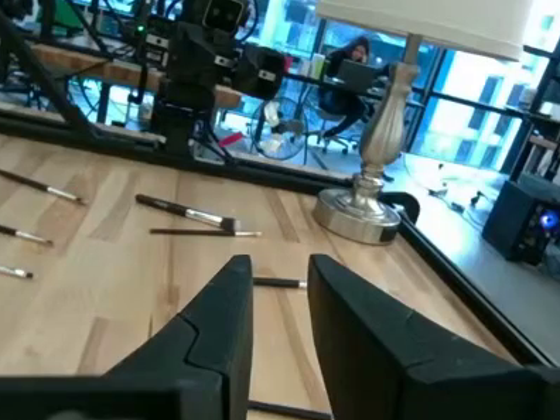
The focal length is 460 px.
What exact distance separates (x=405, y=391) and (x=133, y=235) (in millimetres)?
465

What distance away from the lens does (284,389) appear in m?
0.342

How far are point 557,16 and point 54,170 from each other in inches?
210.15

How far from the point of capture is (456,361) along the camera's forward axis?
6.3 centimetres

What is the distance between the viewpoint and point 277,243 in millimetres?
575

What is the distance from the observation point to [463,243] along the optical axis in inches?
134.62

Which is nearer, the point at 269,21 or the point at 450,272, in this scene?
the point at 450,272

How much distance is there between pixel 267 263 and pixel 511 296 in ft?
8.769

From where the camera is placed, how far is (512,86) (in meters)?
4.990

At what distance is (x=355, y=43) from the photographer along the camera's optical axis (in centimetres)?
438.7

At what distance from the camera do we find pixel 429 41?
1.731 feet

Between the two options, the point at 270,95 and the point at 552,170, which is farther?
the point at 552,170

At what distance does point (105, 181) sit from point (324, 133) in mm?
4103

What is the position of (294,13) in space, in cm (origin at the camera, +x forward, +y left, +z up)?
(432.9, -13.4, 186.5)

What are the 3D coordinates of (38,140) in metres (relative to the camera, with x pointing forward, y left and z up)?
(0.687, 0.378, 0.108)

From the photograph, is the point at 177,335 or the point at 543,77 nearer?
the point at 177,335

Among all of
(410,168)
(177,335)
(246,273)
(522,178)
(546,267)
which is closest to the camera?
(177,335)

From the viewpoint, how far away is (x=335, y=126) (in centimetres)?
461.9

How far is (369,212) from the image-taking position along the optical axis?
0.675 metres

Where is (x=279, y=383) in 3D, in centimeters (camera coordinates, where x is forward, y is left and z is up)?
(34.5, 0.1, -12.9)

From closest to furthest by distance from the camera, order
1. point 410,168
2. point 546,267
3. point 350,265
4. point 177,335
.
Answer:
point 177,335 → point 350,265 → point 546,267 → point 410,168

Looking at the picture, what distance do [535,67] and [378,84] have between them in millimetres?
1764

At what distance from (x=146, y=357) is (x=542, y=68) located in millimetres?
5634
